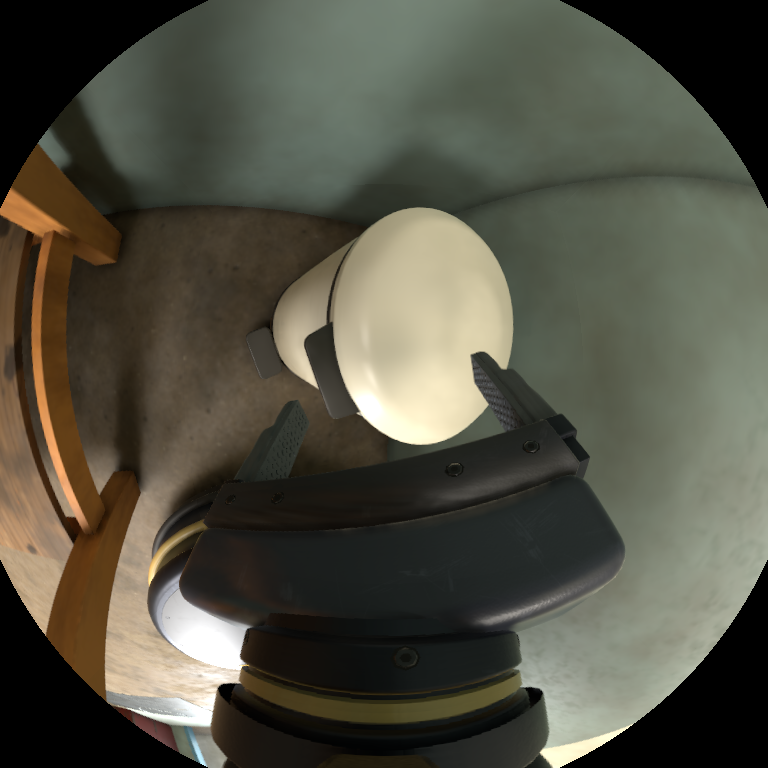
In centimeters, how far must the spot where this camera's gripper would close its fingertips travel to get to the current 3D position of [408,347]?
5.3

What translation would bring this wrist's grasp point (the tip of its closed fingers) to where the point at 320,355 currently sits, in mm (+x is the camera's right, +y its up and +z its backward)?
(-47, 25, -26)

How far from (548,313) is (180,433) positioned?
2.286ft

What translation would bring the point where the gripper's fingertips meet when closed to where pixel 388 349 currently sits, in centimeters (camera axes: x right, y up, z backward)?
(0.3, 3.0, -3.2)

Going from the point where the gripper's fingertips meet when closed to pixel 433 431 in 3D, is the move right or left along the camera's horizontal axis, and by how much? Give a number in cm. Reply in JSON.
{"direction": "right", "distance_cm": 4.7}

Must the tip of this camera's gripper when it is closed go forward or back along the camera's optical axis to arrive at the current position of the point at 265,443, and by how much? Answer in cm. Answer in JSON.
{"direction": "back", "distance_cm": 3.7}

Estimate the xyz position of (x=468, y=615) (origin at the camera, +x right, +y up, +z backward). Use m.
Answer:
(0.014, -0.038, -0.028)

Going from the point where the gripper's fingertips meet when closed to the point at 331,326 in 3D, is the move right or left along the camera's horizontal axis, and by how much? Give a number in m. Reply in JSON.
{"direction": "left", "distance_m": 0.039}

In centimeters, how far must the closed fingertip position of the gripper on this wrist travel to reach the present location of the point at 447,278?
11.4

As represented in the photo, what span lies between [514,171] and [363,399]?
391 millimetres

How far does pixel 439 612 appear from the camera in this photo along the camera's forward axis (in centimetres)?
2.9

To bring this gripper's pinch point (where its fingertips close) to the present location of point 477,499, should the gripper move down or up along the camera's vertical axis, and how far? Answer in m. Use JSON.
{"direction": "down", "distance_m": 0.021}

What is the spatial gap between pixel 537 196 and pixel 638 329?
0.26 meters

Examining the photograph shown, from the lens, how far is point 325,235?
49.1cm

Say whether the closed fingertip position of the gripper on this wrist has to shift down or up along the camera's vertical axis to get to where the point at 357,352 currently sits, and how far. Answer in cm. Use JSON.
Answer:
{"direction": "up", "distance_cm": 2.8}

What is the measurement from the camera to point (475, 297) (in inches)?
8.50

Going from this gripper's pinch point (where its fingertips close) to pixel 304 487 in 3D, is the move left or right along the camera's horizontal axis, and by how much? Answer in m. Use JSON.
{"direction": "left", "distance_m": 0.023}

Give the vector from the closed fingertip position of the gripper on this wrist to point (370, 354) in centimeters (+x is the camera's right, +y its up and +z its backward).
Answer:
(-1.0, 2.6, -2.9)

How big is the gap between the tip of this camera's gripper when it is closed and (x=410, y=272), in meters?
0.10

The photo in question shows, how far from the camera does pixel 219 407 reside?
441 mm
